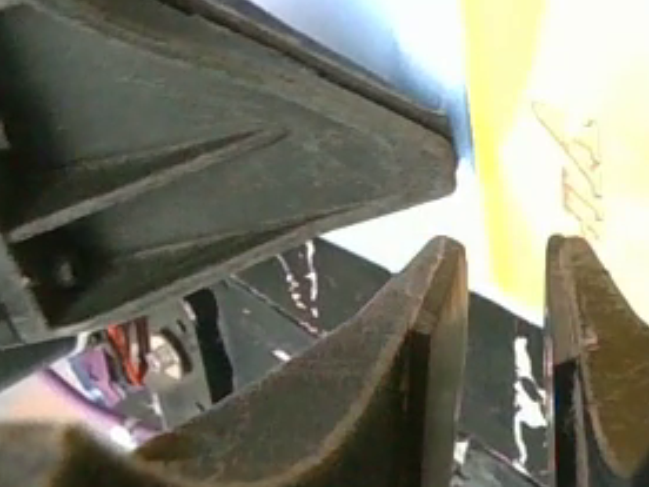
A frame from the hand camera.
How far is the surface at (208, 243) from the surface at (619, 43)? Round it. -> approx. 9 centimetres
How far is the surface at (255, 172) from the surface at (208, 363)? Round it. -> approx. 20 centimetres
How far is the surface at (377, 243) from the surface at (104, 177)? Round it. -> approx. 9 centimetres
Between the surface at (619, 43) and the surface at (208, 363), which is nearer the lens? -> the surface at (619, 43)
